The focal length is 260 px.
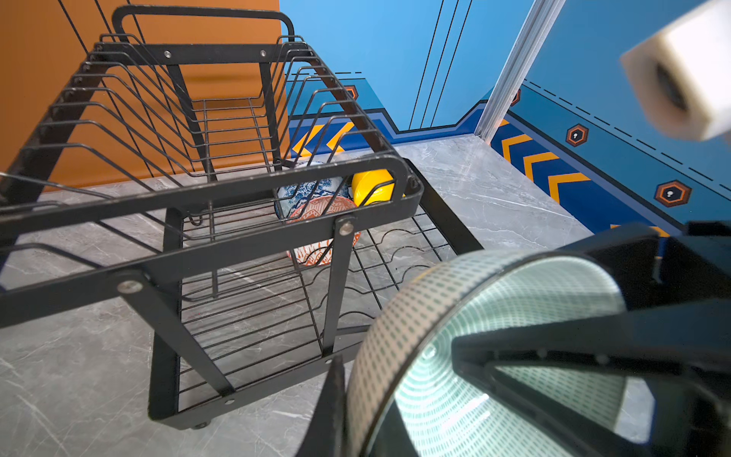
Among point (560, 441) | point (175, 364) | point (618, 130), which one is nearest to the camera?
point (560, 441)

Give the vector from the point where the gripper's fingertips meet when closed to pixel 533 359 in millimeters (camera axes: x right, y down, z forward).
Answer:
(65, -5, -2)

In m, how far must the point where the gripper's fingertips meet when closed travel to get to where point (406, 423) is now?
0.04

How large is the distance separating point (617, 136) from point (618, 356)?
682mm

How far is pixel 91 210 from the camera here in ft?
0.28

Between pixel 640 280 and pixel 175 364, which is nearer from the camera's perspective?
pixel 640 280

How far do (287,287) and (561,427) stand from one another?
0.33 meters

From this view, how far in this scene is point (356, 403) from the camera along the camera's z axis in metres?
0.07

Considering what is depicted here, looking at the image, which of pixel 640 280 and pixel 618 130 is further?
pixel 618 130

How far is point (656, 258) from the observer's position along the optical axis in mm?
111

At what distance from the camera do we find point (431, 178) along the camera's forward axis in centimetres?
59.5

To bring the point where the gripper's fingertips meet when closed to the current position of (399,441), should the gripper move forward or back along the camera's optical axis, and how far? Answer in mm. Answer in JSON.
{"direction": "back", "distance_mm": 37}

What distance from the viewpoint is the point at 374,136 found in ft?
0.61

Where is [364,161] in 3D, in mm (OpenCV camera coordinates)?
(4, -27, 116)

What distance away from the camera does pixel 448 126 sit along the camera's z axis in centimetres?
74.5

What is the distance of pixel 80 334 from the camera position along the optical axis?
30.6 centimetres

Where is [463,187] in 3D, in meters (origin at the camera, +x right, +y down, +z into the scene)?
(0.246, -0.078, 0.587)

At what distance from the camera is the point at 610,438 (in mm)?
85

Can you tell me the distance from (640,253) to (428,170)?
0.52 metres

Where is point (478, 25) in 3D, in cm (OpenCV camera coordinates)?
(27.3, -41.3, 57.0)

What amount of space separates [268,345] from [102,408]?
0.17 meters

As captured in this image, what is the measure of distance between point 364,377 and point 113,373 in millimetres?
368

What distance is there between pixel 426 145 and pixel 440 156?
0.172 feet

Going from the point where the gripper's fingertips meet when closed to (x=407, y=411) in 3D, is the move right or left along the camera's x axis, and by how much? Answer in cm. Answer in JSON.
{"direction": "right", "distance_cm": 2.3}

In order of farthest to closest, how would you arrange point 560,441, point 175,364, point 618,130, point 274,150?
point 618,130 → point 274,150 → point 175,364 → point 560,441

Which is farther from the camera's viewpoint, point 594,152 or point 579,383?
point 594,152

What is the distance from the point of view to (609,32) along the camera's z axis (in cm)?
50.9
